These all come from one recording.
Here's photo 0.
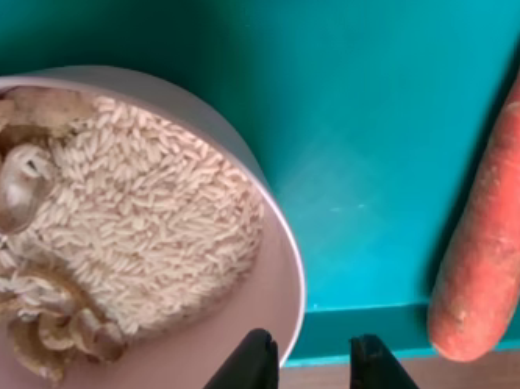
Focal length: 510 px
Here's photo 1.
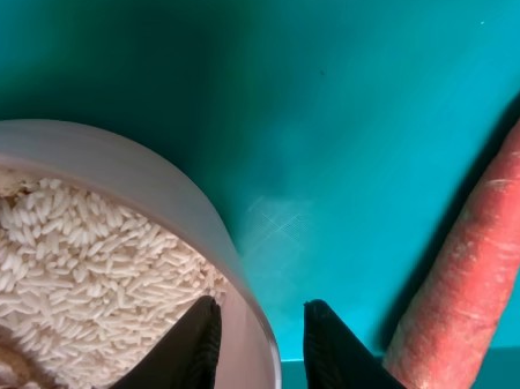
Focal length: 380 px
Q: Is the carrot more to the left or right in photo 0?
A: right
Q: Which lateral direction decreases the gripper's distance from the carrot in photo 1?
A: right
